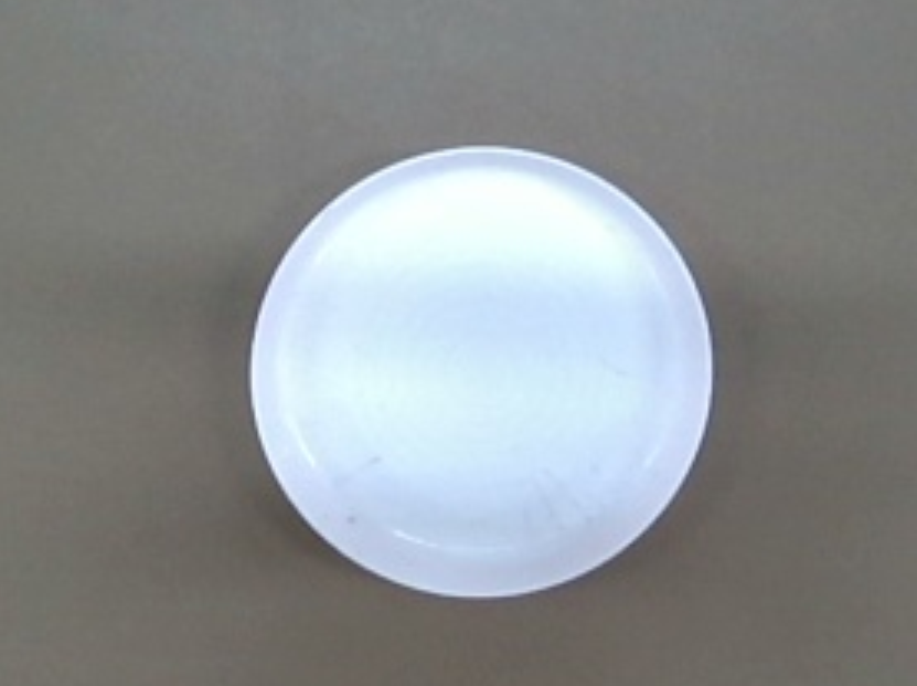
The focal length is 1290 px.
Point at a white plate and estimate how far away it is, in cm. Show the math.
Pixel: (484, 329)
Edge pixels: (253, 372), (710, 372)
Size in pixels = 710 - 253 = 457 px
True size: about 18.3 cm
Distance from the camera = focal length * true size / size in pixels = 1290 * 18.3 / 457 = 51.7 cm
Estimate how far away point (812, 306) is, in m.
0.522
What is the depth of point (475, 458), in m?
0.528
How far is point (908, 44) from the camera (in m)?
0.498
